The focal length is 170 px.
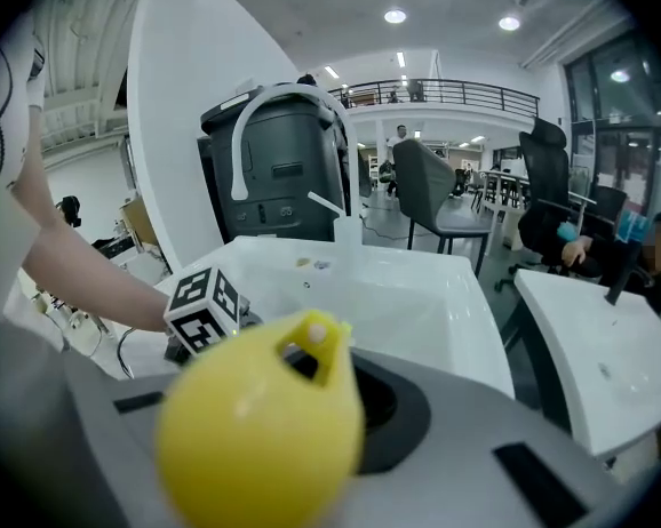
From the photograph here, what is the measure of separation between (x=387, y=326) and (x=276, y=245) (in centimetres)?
37.1

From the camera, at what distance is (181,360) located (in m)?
0.183

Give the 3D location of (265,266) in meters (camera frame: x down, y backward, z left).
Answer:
(0.008, -0.436, 0.169)

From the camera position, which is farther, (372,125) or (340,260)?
(372,125)

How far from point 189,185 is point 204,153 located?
0.419m

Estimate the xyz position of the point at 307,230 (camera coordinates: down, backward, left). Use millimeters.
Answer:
(-143, -716, 99)

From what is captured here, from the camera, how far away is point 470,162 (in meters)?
3.947

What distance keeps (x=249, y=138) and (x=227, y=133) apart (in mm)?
126

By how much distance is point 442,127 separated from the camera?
3.782m

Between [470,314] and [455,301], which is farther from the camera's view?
[455,301]

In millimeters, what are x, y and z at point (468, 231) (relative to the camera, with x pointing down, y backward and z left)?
(-159, -710, -677)

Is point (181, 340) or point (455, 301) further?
point (455, 301)

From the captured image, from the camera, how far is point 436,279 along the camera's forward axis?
0.305 meters

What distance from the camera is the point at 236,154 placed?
237mm

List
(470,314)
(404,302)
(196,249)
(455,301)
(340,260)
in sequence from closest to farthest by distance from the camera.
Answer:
1. (470,314)
2. (455,301)
3. (404,302)
4. (340,260)
5. (196,249)

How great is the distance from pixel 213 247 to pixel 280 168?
1.578 feet

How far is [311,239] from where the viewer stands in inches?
29.03

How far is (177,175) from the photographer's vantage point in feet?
1.658

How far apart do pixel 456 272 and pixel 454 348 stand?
177 millimetres

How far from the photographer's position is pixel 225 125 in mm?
525

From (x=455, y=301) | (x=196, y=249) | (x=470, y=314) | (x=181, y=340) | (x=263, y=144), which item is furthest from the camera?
(x=196, y=249)

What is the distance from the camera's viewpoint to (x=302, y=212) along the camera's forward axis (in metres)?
0.680

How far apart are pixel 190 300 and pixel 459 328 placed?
0.336 metres
